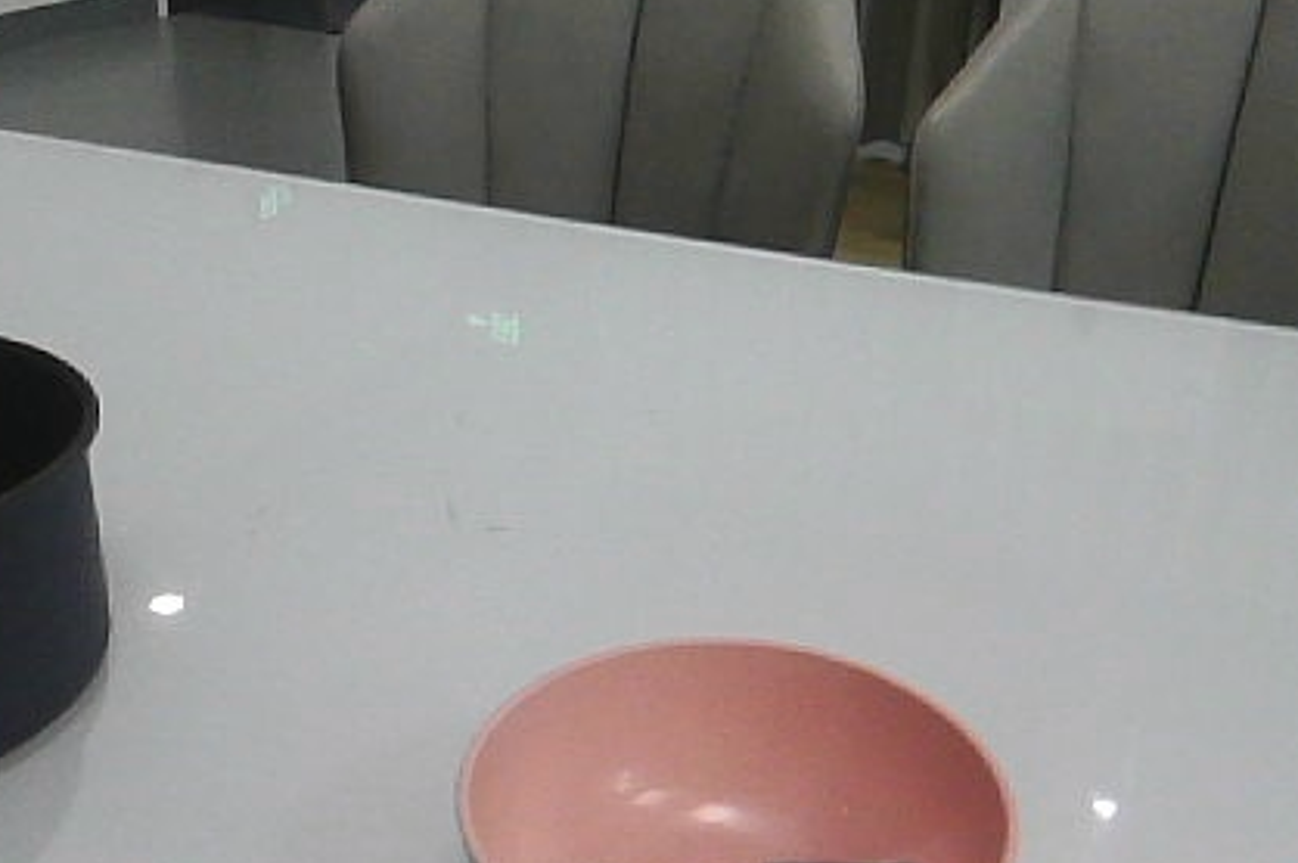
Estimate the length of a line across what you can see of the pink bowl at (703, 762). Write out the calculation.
Real size ≈ 13.1 cm
Edge pixels: (468, 847), (985, 756)
Size in pixels = √((985 − 468)² + (847 − 756)²) = 525 px
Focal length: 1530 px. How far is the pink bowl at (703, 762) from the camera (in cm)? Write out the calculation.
Depth = focal length × real size ÷ size in pixels = 1530 × 13.1 ÷ 525 = 38.2 cm
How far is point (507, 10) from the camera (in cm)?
138.4
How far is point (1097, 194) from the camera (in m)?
1.255
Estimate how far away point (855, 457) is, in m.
0.679
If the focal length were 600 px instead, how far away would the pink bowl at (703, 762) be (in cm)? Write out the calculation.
Depth = focal length × real size ÷ size in pixels = 600 × 13.1 ÷ 525 = 15.0 cm
